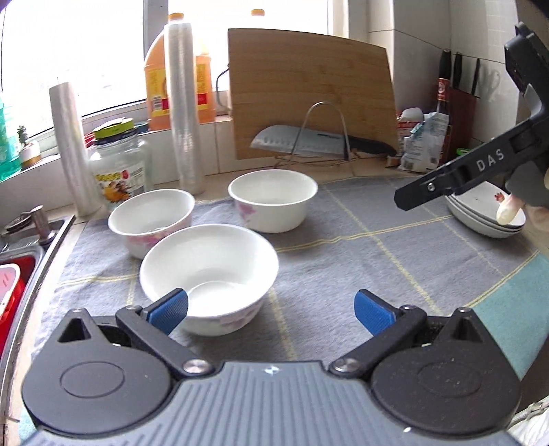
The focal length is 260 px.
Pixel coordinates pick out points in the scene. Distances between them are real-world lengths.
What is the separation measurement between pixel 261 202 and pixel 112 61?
51.9 cm

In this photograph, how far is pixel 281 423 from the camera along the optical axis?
0.041 metres

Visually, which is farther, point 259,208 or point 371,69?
point 371,69

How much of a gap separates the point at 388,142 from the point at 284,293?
16.44 inches

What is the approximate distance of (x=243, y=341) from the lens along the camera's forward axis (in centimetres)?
19.5

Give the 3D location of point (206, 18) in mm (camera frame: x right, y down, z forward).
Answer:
(-154, -489, 425)

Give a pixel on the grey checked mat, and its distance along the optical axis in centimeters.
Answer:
[360,247], 30.0 centimeters

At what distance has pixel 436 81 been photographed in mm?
526

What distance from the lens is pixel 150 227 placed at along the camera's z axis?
31.7 cm

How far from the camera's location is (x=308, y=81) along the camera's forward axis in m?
0.408

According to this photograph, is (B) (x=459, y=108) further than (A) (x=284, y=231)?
Yes

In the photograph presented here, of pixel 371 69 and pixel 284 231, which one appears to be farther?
pixel 371 69

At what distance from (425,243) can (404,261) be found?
0.061 meters

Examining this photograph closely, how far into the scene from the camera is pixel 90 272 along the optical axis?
9.97 inches

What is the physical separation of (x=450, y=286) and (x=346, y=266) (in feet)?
0.421

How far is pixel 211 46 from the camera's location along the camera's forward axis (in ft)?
1.490

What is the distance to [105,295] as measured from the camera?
0.227m

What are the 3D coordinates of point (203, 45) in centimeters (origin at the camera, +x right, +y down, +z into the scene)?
(-13.5, -36.0, 39.3)
